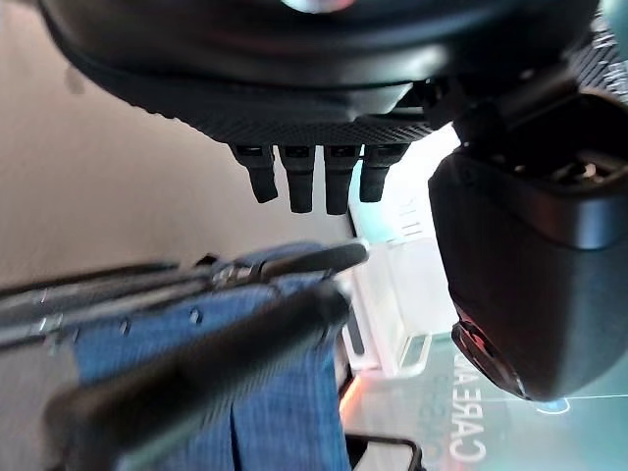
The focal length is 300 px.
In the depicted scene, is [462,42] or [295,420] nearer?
[462,42]

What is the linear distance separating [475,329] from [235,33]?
0.086 metres

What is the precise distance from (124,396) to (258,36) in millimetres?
80

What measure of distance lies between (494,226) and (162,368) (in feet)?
0.276

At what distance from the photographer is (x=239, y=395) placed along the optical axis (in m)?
0.087

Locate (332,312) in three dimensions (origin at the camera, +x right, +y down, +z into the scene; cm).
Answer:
(0.2, 2.9, 12.8)

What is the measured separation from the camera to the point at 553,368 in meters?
0.063

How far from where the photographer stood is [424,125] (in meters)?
0.077

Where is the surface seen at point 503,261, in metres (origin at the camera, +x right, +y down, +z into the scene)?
(0.037, 0.003, 0.063)

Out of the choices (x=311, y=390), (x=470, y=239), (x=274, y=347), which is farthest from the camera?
(x=311, y=390)

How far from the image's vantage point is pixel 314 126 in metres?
0.075

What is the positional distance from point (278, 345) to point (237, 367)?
18 millimetres

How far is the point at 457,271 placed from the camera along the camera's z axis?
0.079 meters

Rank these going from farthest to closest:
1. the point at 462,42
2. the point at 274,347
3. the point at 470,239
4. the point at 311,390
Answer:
1. the point at 311,390
2. the point at 274,347
3. the point at 470,239
4. the point at 462,42

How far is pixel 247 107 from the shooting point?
0.059 m

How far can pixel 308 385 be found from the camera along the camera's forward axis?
20.5cm

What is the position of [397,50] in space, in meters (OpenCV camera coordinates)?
(0.011, -0.030, 0.046)

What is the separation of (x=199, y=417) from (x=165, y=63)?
0.251 feet

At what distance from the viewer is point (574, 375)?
0.062 metres

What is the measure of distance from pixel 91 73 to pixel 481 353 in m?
0.112

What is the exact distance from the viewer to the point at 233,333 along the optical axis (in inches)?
3.70

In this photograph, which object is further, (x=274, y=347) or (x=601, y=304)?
(x=274, y=347)
